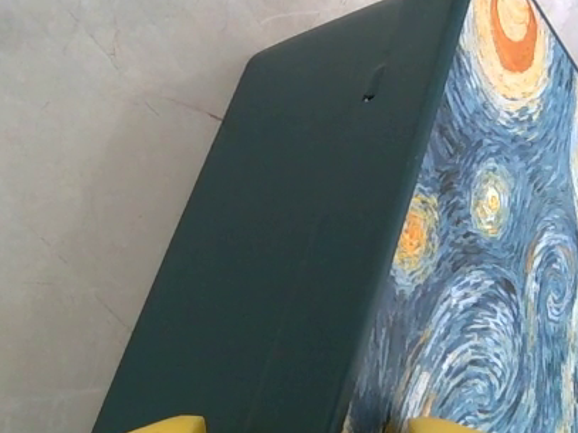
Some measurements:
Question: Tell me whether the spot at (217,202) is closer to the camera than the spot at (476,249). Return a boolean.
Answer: false

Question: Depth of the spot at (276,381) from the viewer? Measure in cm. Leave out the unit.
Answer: 9.0

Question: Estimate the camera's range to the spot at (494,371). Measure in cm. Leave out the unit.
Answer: 10.8

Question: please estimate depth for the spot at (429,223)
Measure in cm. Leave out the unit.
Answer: 9.4

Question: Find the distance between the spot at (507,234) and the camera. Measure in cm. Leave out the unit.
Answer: 11.1

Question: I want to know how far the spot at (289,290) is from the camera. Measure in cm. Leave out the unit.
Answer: 9.8

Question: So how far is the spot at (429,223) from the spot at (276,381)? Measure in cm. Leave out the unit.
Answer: 3.6

